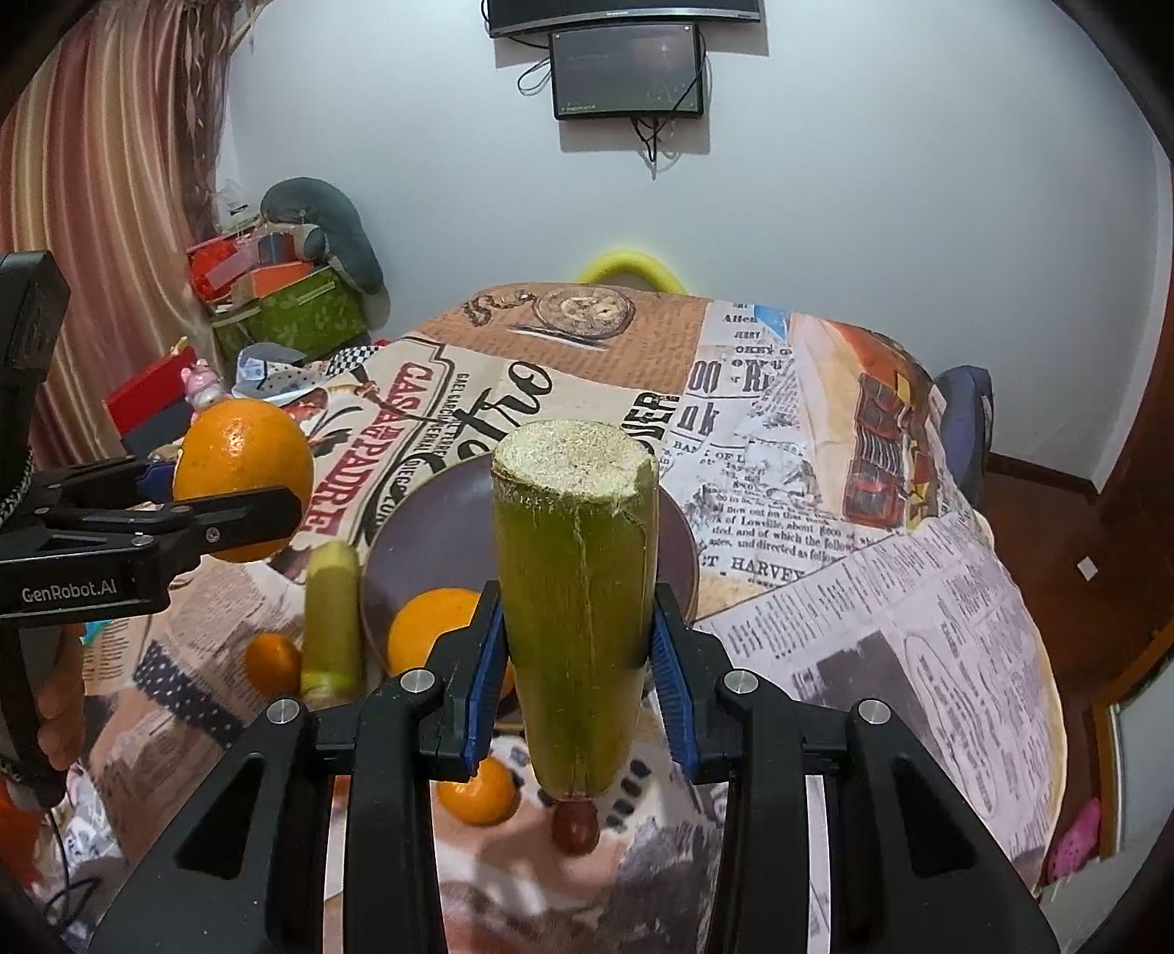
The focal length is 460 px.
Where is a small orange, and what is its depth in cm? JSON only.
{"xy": [486, 800], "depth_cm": 15.1}
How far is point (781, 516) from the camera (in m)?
0.28
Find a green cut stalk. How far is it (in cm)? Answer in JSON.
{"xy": [577, 492], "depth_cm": 8.3}
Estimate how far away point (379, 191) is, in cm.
119.7
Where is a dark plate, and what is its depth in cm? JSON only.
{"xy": [438, 538], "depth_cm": 27.8}
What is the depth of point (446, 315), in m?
0.53
